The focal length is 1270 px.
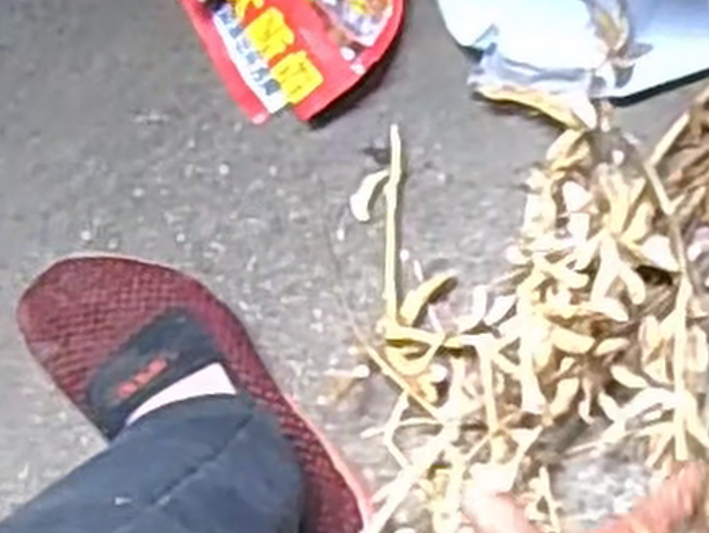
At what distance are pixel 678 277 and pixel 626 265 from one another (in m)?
0.035

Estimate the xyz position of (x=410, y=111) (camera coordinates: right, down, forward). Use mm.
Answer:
(32, -88, 720)

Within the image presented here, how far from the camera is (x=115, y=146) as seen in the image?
746 millimetres

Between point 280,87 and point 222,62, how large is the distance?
0.036m

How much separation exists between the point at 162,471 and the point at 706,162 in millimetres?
347

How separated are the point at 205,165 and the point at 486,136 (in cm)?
16.3

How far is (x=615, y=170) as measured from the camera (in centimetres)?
67.4

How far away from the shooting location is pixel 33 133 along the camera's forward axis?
2.464 feet

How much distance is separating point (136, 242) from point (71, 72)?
0.108 m

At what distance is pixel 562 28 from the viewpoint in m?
0.693

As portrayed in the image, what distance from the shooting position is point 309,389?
71.9 cm

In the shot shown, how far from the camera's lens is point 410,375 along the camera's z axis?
2.264 feet

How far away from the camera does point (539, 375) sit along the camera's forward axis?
0.642 meters

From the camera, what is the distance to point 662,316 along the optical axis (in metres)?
0.663

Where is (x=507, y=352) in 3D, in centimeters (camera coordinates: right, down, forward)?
(7.9, 4.4, 65.5)

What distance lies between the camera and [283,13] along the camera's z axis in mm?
707

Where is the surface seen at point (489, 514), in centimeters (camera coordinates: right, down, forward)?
(6.0, 10.9, 56.1)
